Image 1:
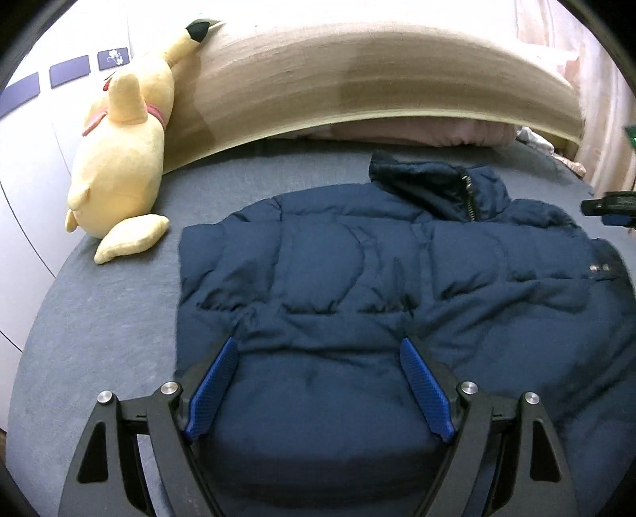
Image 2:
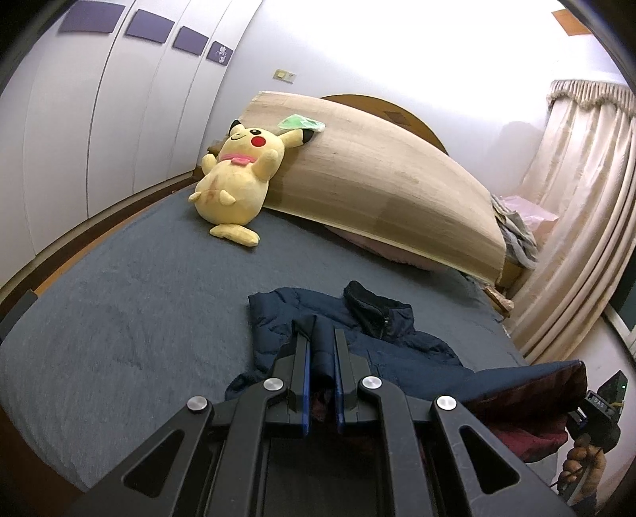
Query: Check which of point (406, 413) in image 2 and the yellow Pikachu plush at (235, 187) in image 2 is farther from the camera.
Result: The yellow Pikachu plush at (235, 187) in image 2 lies farther out.
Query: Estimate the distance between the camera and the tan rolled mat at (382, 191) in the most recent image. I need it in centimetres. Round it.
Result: 69 cm from the camera.
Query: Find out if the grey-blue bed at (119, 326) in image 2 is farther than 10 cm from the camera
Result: yes
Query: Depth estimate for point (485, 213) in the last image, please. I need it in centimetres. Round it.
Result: I'd estimate 78 cm.
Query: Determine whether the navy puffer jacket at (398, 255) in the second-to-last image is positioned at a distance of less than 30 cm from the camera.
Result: yes
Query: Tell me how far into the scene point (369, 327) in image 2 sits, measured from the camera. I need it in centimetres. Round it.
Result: I'd estimate 48 cm.
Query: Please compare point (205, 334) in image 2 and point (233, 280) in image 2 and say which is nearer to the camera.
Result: Point (205, 334) in image 2.
